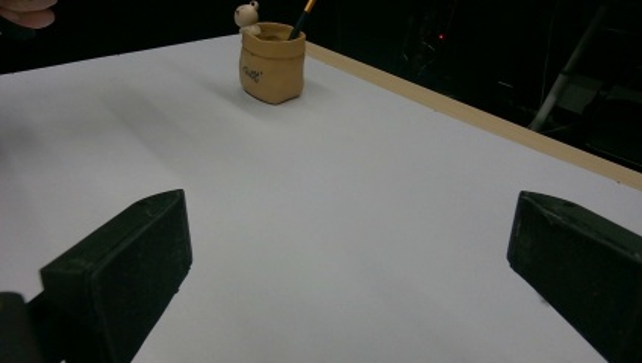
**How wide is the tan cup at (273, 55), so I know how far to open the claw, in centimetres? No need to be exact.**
I'd estimate 8 centimetres.

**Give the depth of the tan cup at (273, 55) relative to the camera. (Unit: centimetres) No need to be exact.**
37 centimetres or so.

